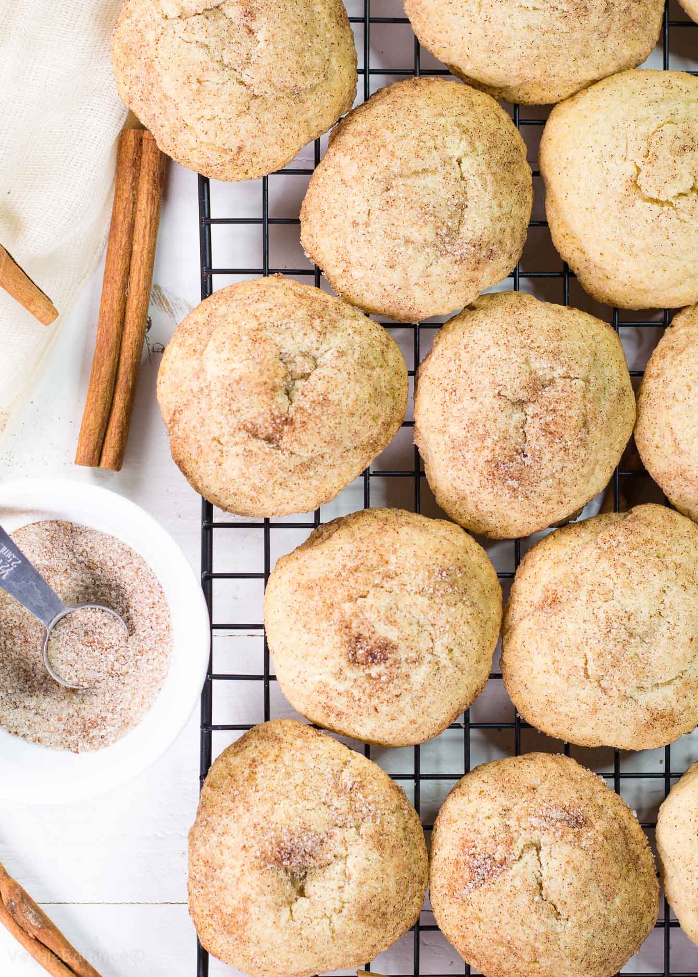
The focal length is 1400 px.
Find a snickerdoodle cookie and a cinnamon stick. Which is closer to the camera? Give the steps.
Snickerdoodle cookie: pixel (278, 397), depth ~ 32.8 cm
Cinnamon stick: pixel (135, 301), depth ~ 37.7 cm
Depths: 32.8 < 37.7
Closer: snickerdoodle cookie
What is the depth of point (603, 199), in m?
0.338
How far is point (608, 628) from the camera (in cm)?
33.8
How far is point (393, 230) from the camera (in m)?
0.333
